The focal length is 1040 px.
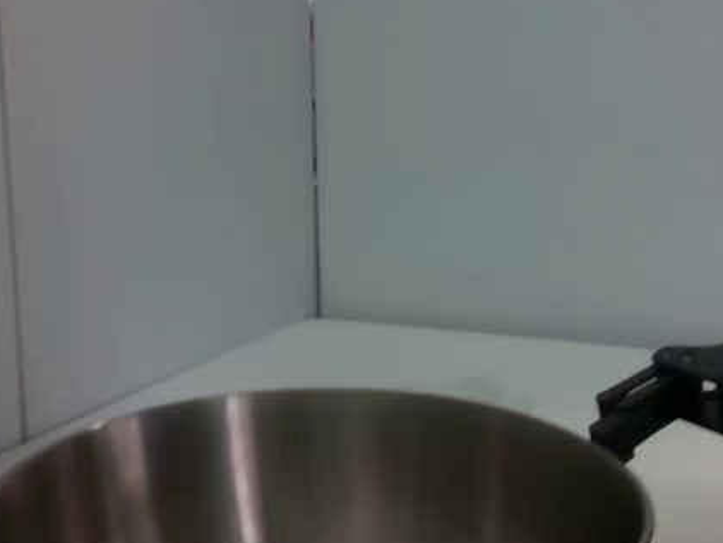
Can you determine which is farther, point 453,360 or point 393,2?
point 393,2

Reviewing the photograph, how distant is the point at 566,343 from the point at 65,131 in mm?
449

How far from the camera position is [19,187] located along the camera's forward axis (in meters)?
0.635

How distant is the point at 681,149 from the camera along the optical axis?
85.7 cm

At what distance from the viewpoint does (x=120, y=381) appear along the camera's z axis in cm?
73.7

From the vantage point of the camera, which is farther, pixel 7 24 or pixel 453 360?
pixel 453 360

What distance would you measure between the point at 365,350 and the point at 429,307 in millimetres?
109

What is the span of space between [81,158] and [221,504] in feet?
1.047

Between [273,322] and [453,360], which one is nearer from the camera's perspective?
[453,360]

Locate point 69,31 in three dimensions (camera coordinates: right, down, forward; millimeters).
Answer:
(-190, -157, 668)

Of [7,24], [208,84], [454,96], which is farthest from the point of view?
[454,96]

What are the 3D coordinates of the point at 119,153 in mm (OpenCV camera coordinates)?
(-169, -83, 719)

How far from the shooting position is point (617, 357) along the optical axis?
84.6cm

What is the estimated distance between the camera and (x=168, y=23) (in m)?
0.764

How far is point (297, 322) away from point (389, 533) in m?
0.522

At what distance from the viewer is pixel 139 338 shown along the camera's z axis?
75.4 cm

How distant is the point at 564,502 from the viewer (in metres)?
0.406

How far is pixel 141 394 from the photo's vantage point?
749 millimetres

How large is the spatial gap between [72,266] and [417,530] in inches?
13.29

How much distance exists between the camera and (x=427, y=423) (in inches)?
18.05

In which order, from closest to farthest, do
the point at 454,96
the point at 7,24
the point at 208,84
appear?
1. the point at 7,24
2. the point at 208,84
3. the point at 454,96

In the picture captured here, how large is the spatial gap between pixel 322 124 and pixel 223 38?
0.553 feet

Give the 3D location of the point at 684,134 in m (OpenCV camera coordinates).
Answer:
(0.258, -0.111, 0.854)
